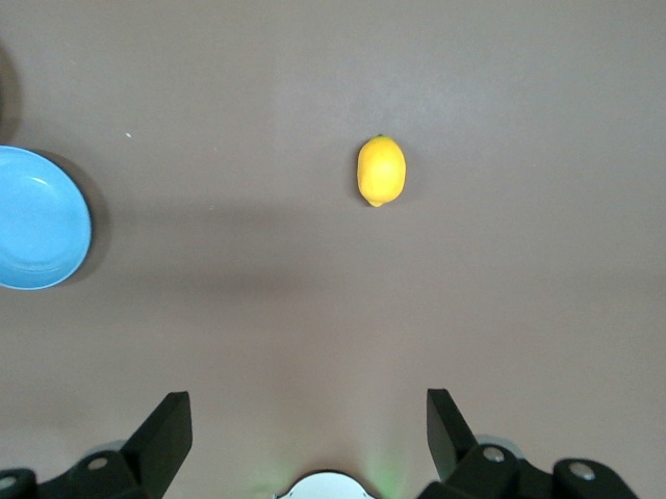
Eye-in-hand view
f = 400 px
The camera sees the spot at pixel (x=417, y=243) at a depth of 23.0in.
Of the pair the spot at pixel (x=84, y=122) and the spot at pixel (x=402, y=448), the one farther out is the spot at pixel (x=402, y=448).
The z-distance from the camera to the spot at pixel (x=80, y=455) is 26.2in.
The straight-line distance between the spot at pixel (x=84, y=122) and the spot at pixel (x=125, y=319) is 11.3in.
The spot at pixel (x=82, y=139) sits 21.3in from the camera.
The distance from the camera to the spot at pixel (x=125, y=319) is 23.9in.
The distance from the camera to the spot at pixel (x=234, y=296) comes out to 23.6in.
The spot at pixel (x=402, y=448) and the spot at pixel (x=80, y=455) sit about 21.1in from each other.
